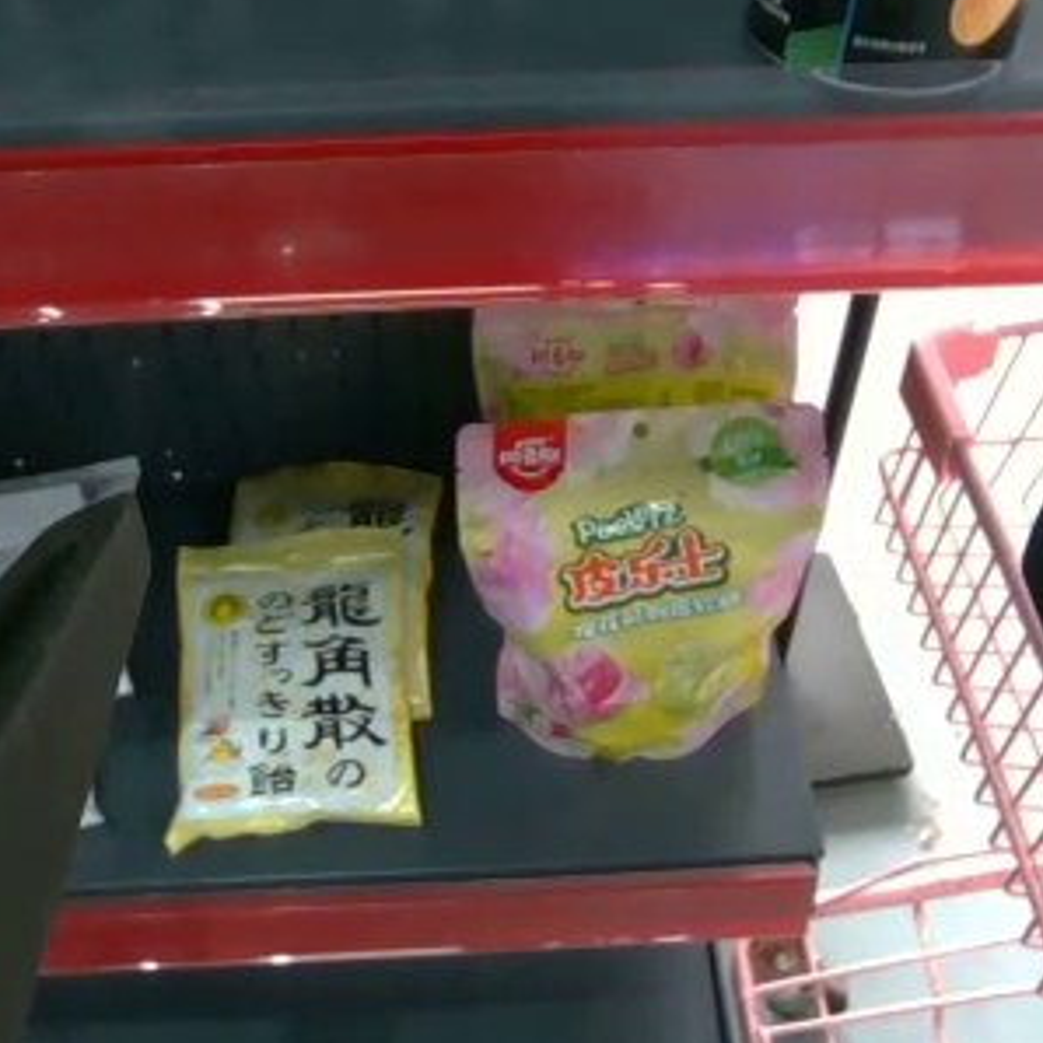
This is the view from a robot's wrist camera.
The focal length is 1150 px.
Let me check the distance from the dark can located at x=859, y=1 to the yellow-labelled bag located at x=292, y=603. (Unit: cm)
=> 46.6 centimetres
From this photo, how wide is the yellow-labelled bag located at x=292, y=603, in cm?
=> 12.2 centimetres
Could you check which is nearer to the camera, the dark can located at x=859, y=1 or the yellow-labelled bag located at x=292, y=603?
=> the dark can
